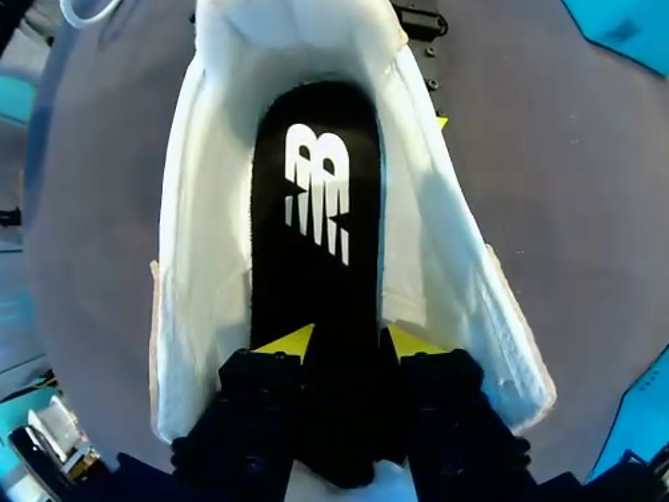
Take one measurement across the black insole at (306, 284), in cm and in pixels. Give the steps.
Real size ~ 5.5 cm
Edges: (253, 284), (377, 284)
Size in pixels = 377 - 253 = 124 px
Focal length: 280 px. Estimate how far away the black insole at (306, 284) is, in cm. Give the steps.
Distance = focal length * real size / size in pixels = 280 * 5.5 / 124 = 12.4 cm
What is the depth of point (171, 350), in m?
0.062
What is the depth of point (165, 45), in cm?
15.2
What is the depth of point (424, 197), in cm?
8.5
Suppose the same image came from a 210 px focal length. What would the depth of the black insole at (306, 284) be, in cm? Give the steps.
Distance = focal length * real size / size in pixels = 210 * 5.5 / 124 = 9.3 cm
